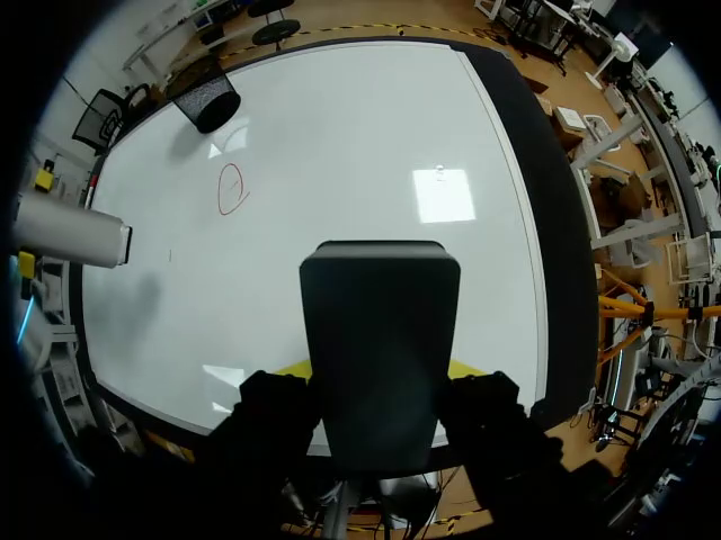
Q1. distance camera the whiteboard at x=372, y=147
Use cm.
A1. 23.6 cm

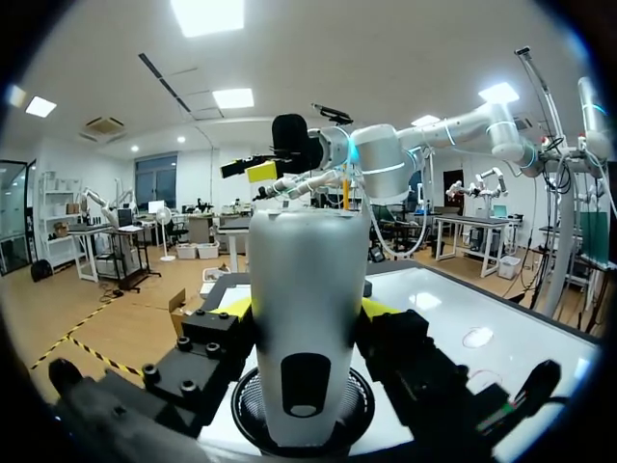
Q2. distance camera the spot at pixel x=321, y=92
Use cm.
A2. 259.6 cm

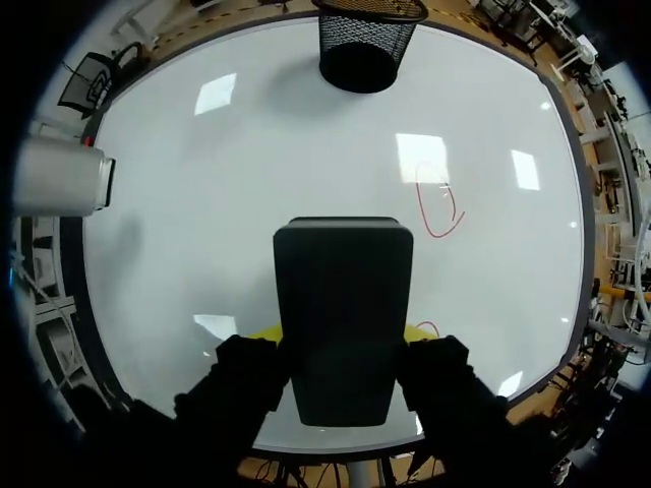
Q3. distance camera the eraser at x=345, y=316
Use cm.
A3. 7.6 cm

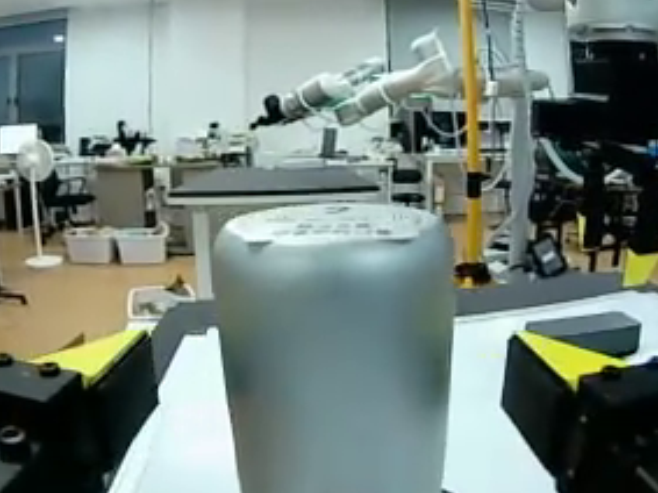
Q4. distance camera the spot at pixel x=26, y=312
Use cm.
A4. 243.8 cm

